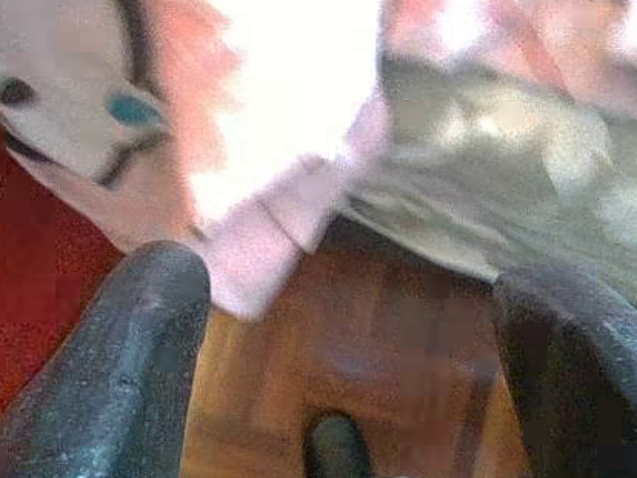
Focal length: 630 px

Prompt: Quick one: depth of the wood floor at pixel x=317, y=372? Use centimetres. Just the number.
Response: 73.9

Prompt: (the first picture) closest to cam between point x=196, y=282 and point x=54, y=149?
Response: point x=196, y=282

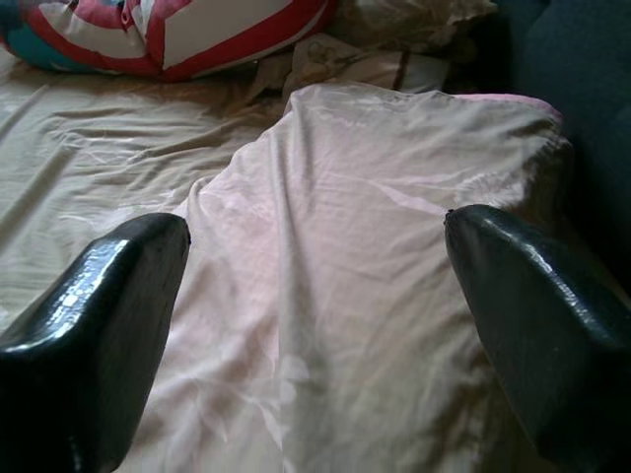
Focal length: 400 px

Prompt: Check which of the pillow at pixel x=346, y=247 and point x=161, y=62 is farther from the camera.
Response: point x=161, y=62

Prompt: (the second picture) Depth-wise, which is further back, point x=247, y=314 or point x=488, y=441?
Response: point x=247, y=314

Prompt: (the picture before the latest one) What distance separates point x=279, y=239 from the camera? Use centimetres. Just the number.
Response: 31.1

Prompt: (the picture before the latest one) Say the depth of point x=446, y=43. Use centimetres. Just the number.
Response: 25.7

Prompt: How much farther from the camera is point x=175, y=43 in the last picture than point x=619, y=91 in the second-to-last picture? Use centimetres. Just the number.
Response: 49.4

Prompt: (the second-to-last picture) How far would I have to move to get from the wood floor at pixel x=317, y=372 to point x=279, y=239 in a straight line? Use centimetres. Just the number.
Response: 45.7

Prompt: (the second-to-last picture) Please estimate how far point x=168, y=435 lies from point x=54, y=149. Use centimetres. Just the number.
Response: 29.8

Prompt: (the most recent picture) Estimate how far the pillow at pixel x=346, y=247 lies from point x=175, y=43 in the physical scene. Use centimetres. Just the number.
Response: 64.8

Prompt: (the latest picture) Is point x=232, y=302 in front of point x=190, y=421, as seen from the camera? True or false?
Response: false

